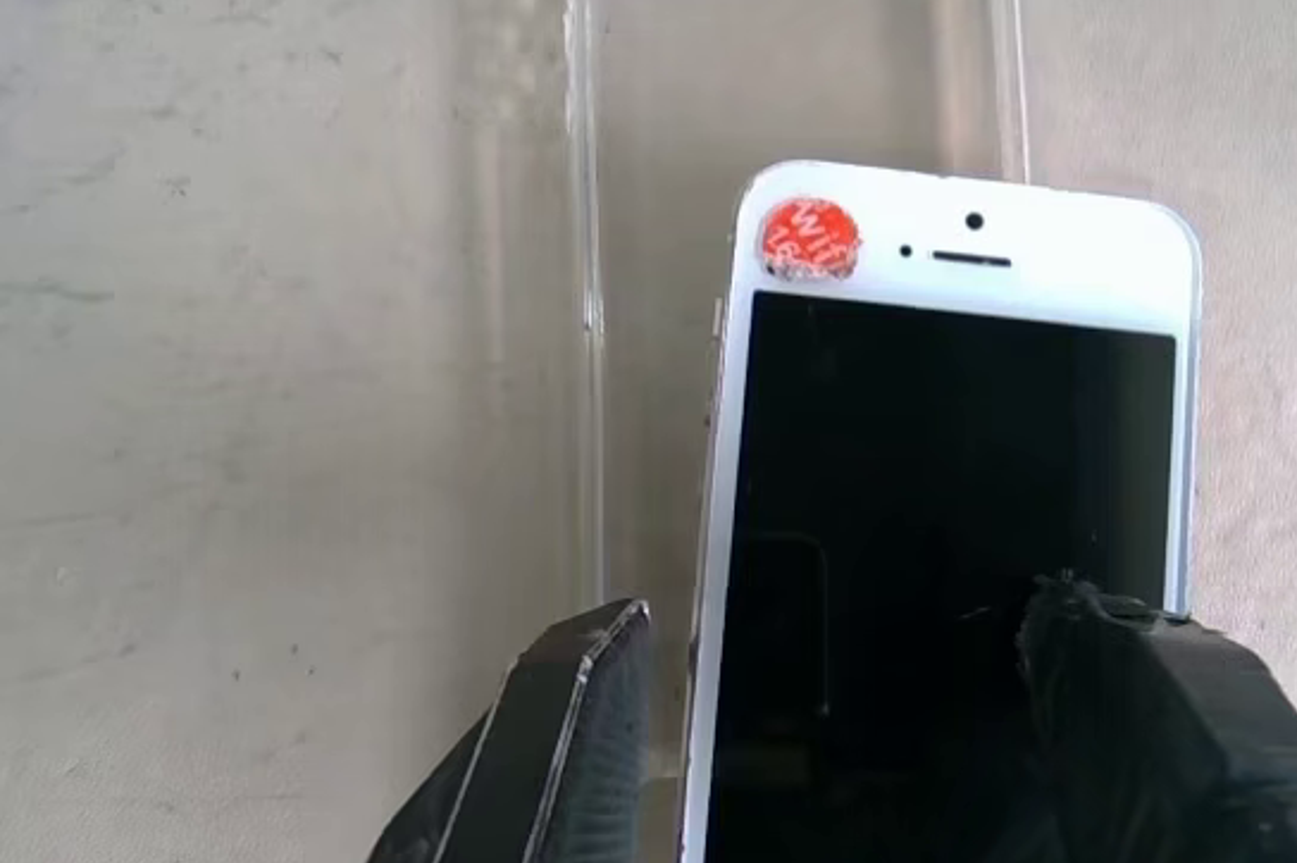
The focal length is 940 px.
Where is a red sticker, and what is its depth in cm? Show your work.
Position in the image: (807, 239)
Opposite edges: (761, 238), (859, 238)
Span in the image = 859 - 761 = 98 px
Real span ≈ 1.1 cm
Distance = focal length · real span / span in the image = 940 · 1.1 / 98 = 10.6 cm
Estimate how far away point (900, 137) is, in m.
0.126
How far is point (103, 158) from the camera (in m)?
0.118
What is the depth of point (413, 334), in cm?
11.8
